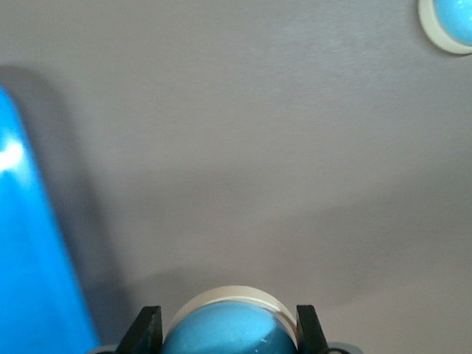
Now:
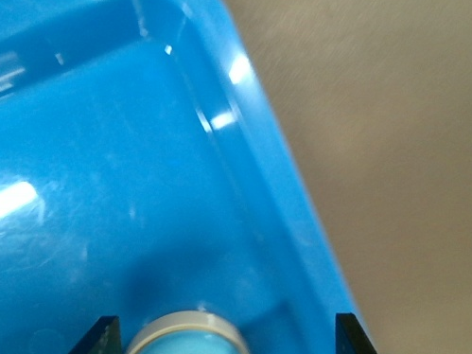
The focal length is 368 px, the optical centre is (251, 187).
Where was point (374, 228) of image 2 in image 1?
[145, 270]
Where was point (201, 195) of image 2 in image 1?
[8, 222]
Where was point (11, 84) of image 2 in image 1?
out of view
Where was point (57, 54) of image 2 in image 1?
out of view
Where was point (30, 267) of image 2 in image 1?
out of view
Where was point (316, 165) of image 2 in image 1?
[102, 215]
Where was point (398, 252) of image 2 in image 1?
[164, 292]
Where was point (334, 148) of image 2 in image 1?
[118, 205]
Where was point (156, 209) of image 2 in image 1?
out of view
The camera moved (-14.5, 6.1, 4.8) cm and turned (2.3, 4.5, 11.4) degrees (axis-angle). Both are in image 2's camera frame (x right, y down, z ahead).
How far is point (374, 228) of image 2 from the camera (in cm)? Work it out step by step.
In image 1: (145, 270)
Lens distortion: small
Corrected for the turn = (145, 270) rotated by (-2.3, -4.5, -11.4) degrees = (133, 311)
Parallax in x = 133 - 374 = -241 px
Pixels from centre = 133 - 251 = -118 px
Depth = (focal length * move right - pixels from centre * move ahead) / parallax = (368 * (-14.5) - (-118) * 4.8) / (-241) = (-5336 - (-566.4)) / (-241) = -4769.6 / (-241) = 19.8 cm
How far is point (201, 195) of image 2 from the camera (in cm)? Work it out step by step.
In image 1: (8, 222)
Lens distortion: small
Corrected for the turn = (8, 222) rotated by (-2.3, -4.5, -11.4) degrees = (-23, 293)
Parallax in x = -23 - 201 = -224 px
Pixels from centre = -23 - 251 = -274 px
Depth = (focal length * move right - pixels from centre * move ahead) / parallax = (368 * (-14.5) - (-274) * 4.8) / (-224) = (-5336 - (-1315.2)) / (-224) = -4020.8 / (-224) = 17.9 cm
